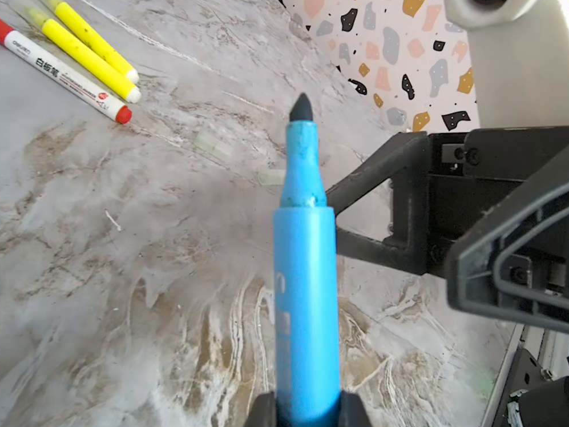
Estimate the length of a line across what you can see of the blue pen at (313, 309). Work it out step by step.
Real size ~ 1.4 cm
Edges: (276, 310), (338, 309)
Size in pixels = sqrt((338 - 276)**2 + (310 - 309)**2) = 62 px
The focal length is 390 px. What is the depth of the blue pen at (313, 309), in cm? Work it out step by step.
Distance from the camera = focal length * real size / size in pixels = 390 * 1.4 / 62 = 8.8 cm
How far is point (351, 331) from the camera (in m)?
0.345
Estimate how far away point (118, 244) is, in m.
0.274
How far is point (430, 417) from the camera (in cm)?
33.8
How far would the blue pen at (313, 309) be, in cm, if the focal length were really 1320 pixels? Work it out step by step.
Distance from the camera = focal length * real size / size in pixels = 1320 * 1.4 / 62 = 29.8 cm
